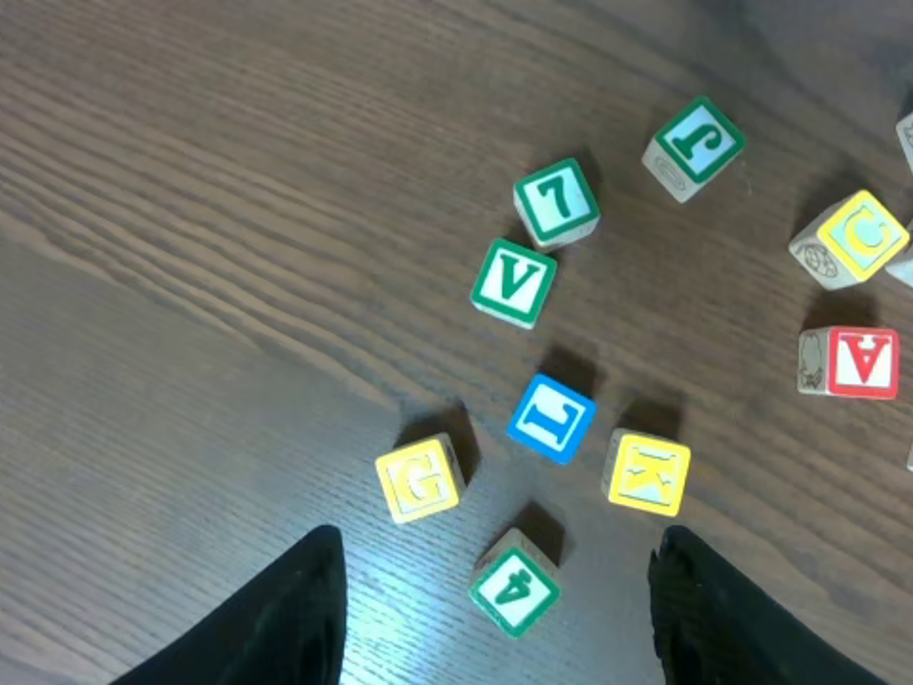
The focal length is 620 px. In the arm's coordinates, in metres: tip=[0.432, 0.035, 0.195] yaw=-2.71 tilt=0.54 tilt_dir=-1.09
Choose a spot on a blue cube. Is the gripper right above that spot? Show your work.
Blue cube: at (554, 415)
Going straight down, the gripper lands at: (503, 447)
Error right in the picture ~ 0.022 m
Error up in the picture ~ 0.016 m
Picture right, in the arm's axes = (cos(yaw), sin(yaw)) = (cos(-2.71), sin(-2.71)) = (-0.908, -0.418)
Picture up, in the arm's axes = (-sin(yaw), cos(yaw)) = (0.418, -0.908)
Move = error right * picture right + error up * picture up = 0.022 * (-0.908, -0.418) + 0.016 * (0.418, -0.908) = (-0.013, -0.024) m
Target = tip + move = (0.432, 0.035) + (-0.013, -0.024) = (0.419, 0.011) m
Distance to move = sqrt((-0.013)**2 + (-0.024)**2) = 0.027 m
Lined up (within 0.02 m)? 0.027 >= 0.02, so no
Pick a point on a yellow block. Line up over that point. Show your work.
Yellow block: at (419, 469)
Going straight down, the gripper lands at: (503, 447)
Error right in the picture ~ -0.035 m
Error up in the picture ~ -0.007 m
Picture right, in the arm's axes = (cos(yaw), sin(yaw)) = (cos(-2.71), sin(-2.71)) = (-0.908, -0.418)
Picture up, in the arm's axes = (-sin(yaw), cos(yaw)) = (0.418, -0.908)
Move = error right * picture right + error up * picture up = -0.035 * (-0.908, -0.418) + (-0.007) * (0.418, -0.908) = (0.029, 0.021) m
Target = tip + move = (0.432, 0.035) + (0.029, 0.021) = (0.461, 0.056) m
Distance to move = sqrt(0.029**2 + 0.021**2) = 0.036 m
Already lined up (within 0.02 m)? 0.036 >= 0.02, so no
